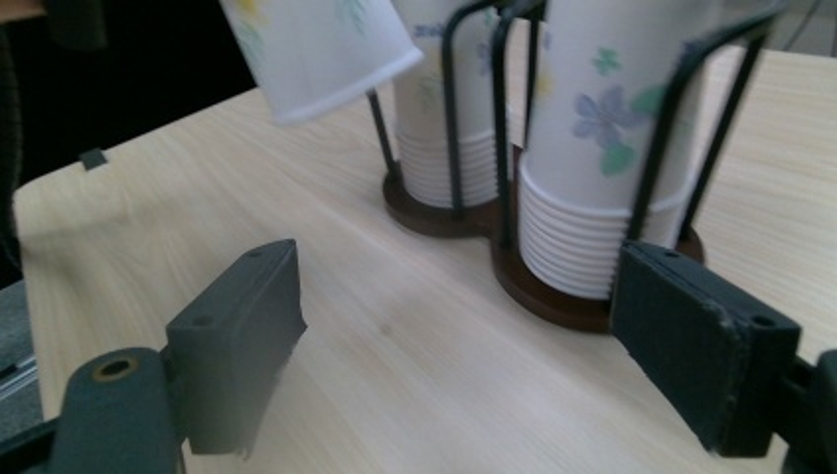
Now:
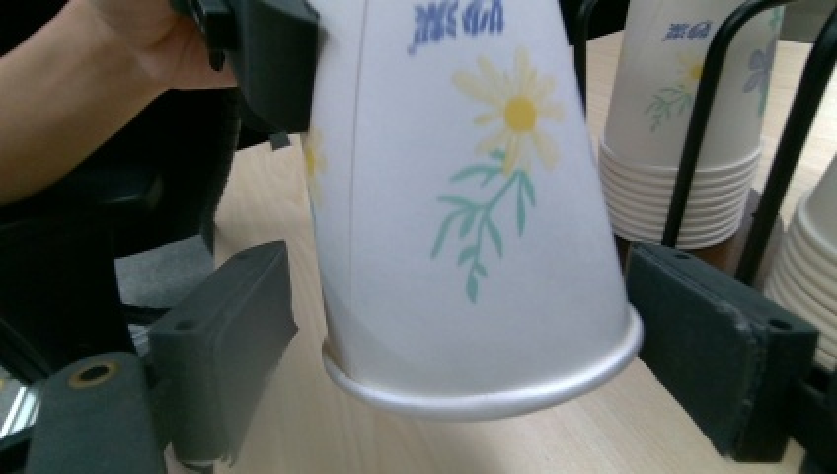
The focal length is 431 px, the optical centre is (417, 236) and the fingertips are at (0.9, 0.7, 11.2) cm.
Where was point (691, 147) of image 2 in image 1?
[451, 125]
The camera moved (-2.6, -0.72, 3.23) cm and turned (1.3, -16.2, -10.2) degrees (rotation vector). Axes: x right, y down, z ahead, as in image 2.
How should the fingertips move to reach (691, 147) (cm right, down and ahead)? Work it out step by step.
Match in image 1: (451, 125)
Lens distortion: small
With the camera's turn undone = (451, 125) rotated by (-1.3, 16.2, 10.2) degrees = (599, 147)
Parallax in x = 599 − 691 = -92 px
Pixels from centre = 599 − 417 = 182 px
Depth = (focal length × move right − pixels from centre × move ahead) ÷ parallax = (431 × (-2.6) − 182 × 3.23) ÷ (-92) = (-1120.6 − 587.86) ÷ (-92) = -1708.46 ÷ (-92) = 18.6 cm
Right of the camera ≈ 12.0 cm
Down from the camera ≈ -3.9 cm
Offset = (right, down, depth) − fingertips = (12.0, -3.9, 18.6) − (0.9, 0.7, 11.2) = (11.1, -4.6, 7.4) cm
If I closed now, would that point be between the fingertips? no
